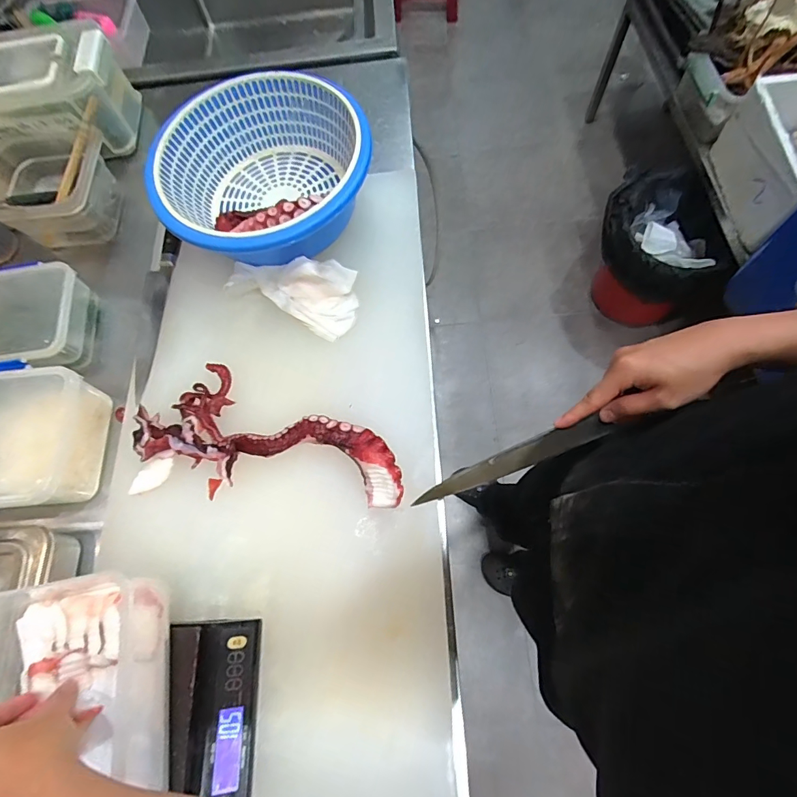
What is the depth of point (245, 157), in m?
0.492
